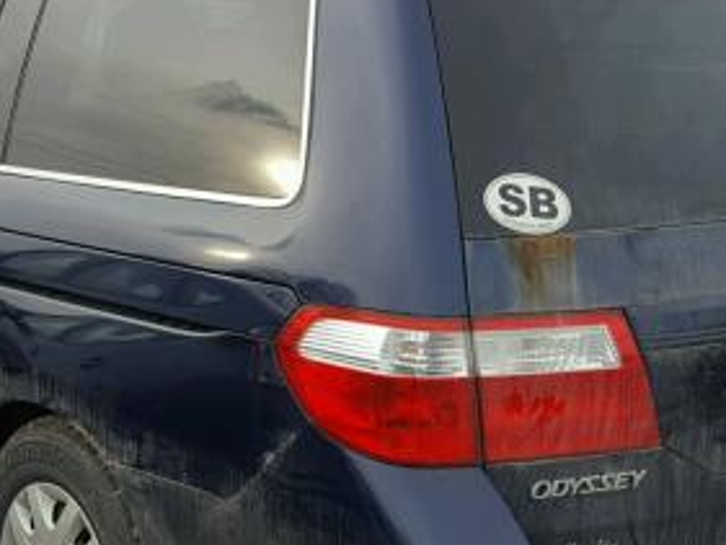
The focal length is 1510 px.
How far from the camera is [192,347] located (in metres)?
2.62

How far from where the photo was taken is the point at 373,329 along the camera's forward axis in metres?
2.41

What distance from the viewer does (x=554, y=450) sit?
2.42 meters

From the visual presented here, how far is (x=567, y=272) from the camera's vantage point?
247 centimetres

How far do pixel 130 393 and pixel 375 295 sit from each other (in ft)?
1.90

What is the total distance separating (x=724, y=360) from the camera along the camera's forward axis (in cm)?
260

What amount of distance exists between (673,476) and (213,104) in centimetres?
108

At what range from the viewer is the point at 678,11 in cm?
282

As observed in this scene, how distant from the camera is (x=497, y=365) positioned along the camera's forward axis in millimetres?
2396

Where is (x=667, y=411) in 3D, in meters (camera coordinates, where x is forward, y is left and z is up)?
(2.52, -0.51, -0.23)

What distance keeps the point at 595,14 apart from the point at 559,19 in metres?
0.08

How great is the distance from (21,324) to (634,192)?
124cm

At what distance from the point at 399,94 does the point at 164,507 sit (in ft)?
2.78

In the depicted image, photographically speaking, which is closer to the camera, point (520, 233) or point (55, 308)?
point (520, 233)

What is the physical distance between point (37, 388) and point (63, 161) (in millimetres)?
473

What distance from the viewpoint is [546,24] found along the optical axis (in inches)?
104

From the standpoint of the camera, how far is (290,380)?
247 cm

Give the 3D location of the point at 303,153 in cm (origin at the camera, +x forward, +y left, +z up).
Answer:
(260, 10, 20)

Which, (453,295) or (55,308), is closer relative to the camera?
(453,295)

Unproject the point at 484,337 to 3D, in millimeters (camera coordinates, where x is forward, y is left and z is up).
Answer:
(2397, -192, -103)
